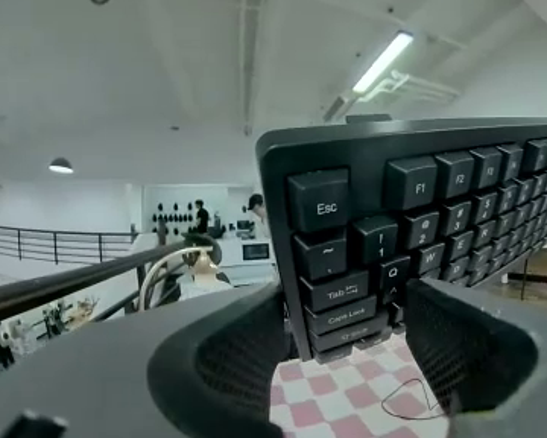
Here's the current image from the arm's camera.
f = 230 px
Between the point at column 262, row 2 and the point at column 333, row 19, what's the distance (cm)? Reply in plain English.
The distance separating the point at column 262, row 2 and the point at column 333, row 19 is roughly 88.5 cm.

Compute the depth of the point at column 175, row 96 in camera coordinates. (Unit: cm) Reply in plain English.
In camera coordinates, the point at column 175, row 96 has a depth of 400.8 cm.

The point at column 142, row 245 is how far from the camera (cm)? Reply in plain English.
From where the picture was taken, the point at column 142, row 245 is about 585.4 cm away.

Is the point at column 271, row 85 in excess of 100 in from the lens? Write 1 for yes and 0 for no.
1

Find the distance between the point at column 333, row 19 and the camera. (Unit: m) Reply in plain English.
The camera is separated from the point at column 333, row 19 by 2.045 m.

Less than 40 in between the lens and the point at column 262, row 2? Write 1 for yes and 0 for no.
0

